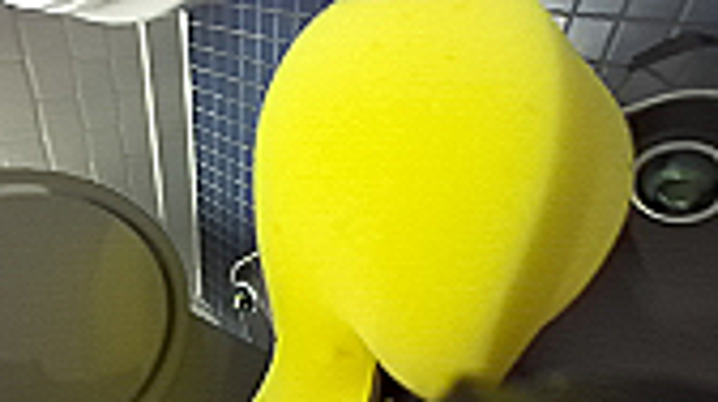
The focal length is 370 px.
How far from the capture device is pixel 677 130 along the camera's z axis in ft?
0.743

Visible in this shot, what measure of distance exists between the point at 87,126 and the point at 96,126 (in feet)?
0.053

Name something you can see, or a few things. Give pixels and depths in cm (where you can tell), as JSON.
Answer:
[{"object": "dark blue tiled floor", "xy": [228, 87], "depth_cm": 83.2}, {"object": "yellow sponge", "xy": [429, 194]}]

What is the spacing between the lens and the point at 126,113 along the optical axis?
87.5cm

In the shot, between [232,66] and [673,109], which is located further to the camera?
[232,66]

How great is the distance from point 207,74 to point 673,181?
0.873 m

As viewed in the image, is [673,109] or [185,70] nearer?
[673,109]

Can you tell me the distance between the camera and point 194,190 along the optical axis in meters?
1.034

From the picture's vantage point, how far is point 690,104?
0.724 feet

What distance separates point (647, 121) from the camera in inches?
9.25

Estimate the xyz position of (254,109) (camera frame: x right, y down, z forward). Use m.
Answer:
(-0.204, -0.206, 0.806)

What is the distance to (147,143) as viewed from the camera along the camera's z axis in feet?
3.060

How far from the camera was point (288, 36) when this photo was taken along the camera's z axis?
27.41 inches

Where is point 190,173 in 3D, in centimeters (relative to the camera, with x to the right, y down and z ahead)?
(-43.8, -8.6, 102.9)

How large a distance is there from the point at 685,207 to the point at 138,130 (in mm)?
1007

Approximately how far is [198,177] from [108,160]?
0.679 feet

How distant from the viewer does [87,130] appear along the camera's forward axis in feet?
2.762
